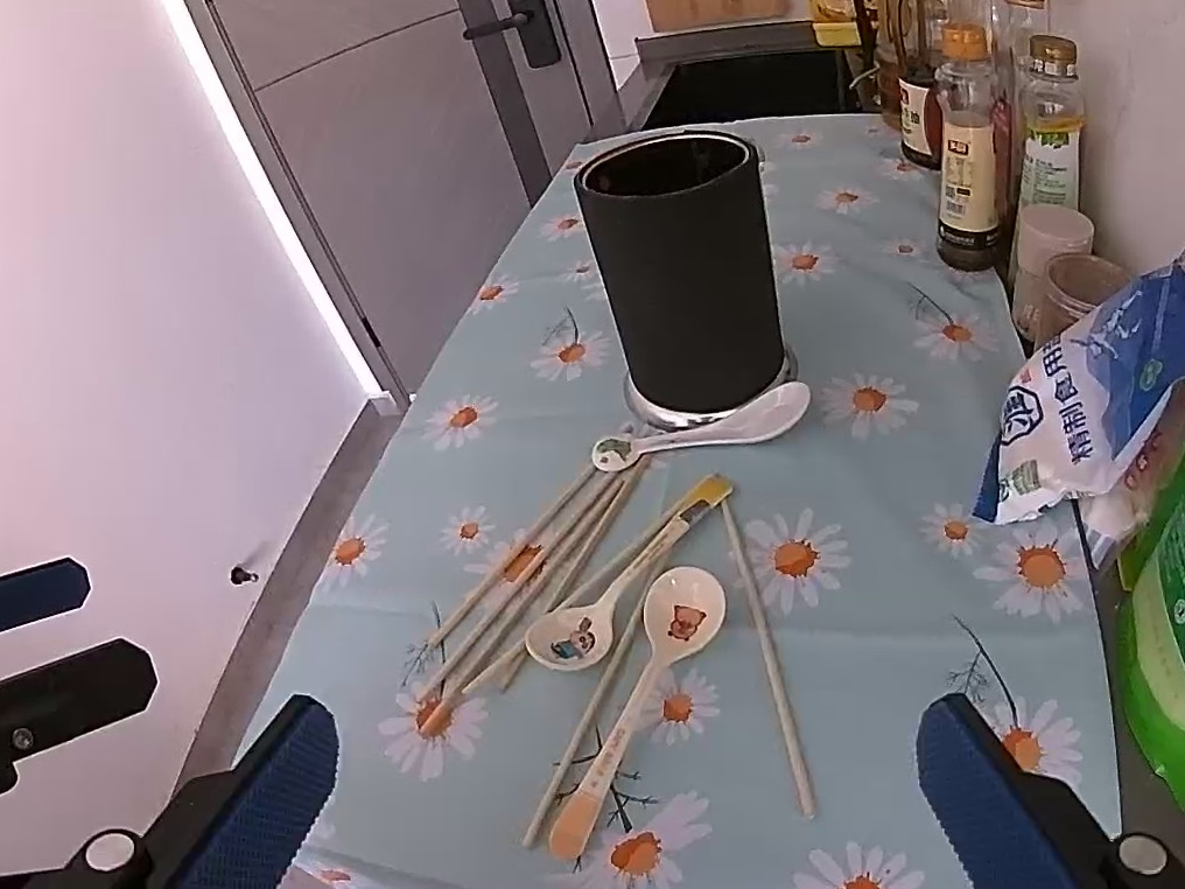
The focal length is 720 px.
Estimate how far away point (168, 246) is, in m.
1.335
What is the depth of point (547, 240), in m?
0.702
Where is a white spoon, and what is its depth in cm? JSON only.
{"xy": [780, 408], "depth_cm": 42.8}
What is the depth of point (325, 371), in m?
1.908
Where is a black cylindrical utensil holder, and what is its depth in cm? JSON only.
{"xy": [671, 208], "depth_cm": 34.9}
